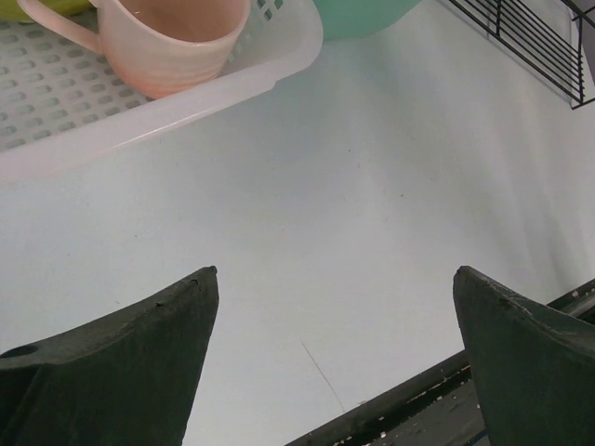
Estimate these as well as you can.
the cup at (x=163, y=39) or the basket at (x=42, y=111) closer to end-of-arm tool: cup
